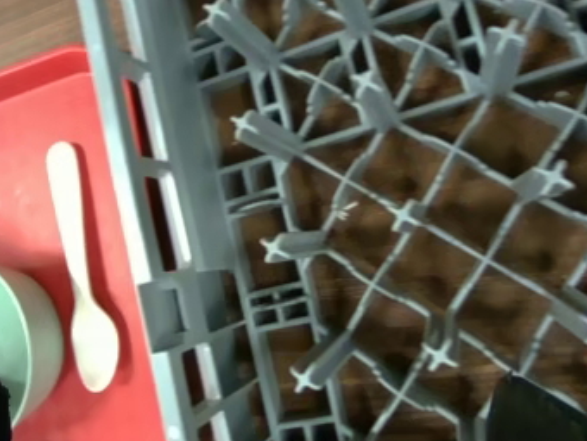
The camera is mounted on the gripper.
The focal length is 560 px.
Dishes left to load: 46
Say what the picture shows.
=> The picture shows a grey pegged plastic rack beside a red tray with a white spoon and a pale round bowl or cup on it.
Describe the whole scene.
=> A grey plastic rack with upright pegs and an open grid base fills most of the view, resting over a brown surface. To its left is a red tray holding a white spoon and part of a round bowl or cup with a pale green inside. Dark shapes show at the lower edges of the picture.
The spot at pixel x=230, y=146 or the spot at pixel x=263, y=40, which one's closer? Reply in plain English.
=> The spot at pixel x=263, y=40 is nearer.
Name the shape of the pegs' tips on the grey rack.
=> Star-like or cross-shaped
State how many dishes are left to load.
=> There are 46 dishes left to load.
